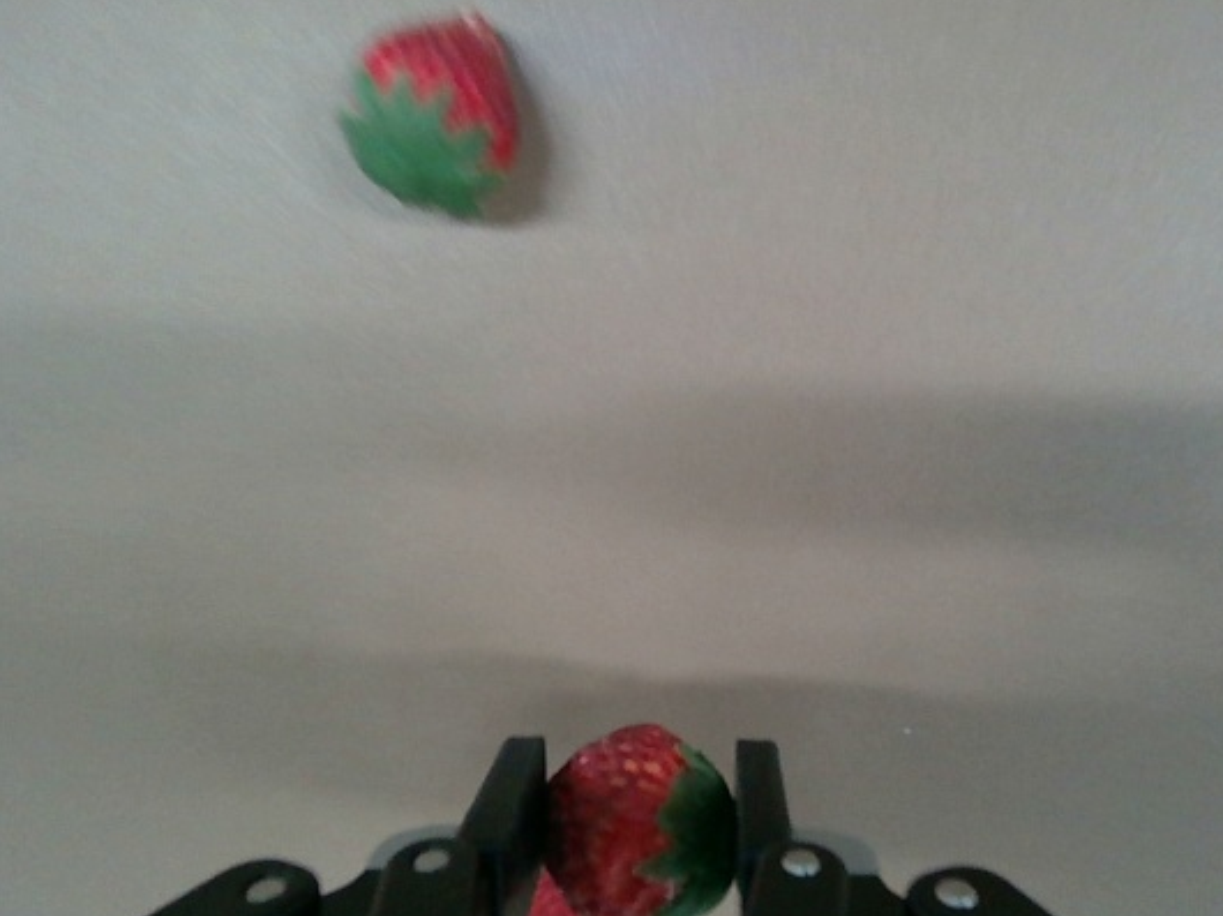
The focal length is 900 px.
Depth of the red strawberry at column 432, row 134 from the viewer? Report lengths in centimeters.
15 centimeters.
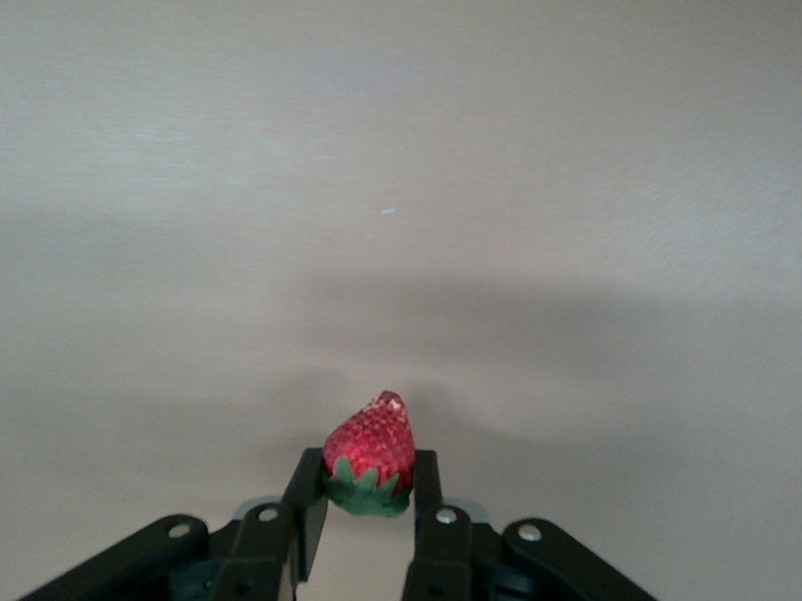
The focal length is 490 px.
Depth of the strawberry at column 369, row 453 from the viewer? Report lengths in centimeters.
14 centimeters.
